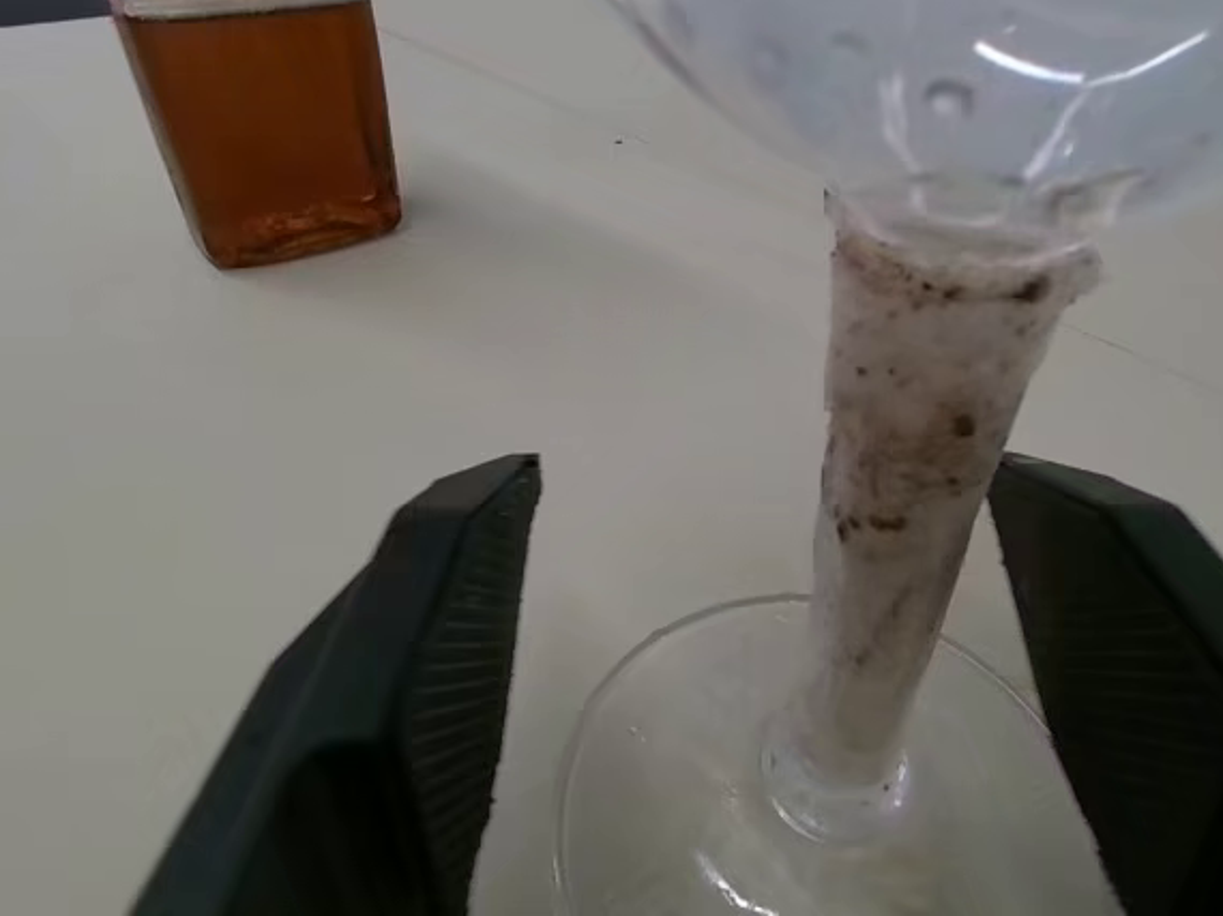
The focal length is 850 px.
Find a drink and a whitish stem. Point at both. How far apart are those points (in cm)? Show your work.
Drink: at (264, 101), depth ≈ 20.5 cm
Whitish stem: at (940, 327), depth ≈ 6.1 cm
Offset in the image plane ≈ 13.7 cm
Depth offset = 20.5 - 6.1 = 14.4 cm
Straight-line distance = √(offset in the image plane² + depth offset²) = √(13.7² + 14.4²) = 19.9 cm
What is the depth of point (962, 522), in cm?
7.2
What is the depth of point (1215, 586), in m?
0.067
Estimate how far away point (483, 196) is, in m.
0.272
